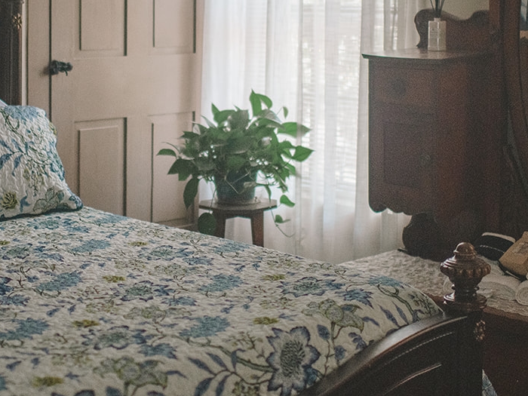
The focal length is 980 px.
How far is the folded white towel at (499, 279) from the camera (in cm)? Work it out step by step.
Endpoints: (482, 278), (515, 297)
Real span ≈ 11.9 cm
Span in the image = √((515 − 482)² + (297 − 278)²) = 38 px
Distance from the camera = focal length × real span ÷ span in the image = 980 × 11.9 ÷ 38 = 306.9 cm
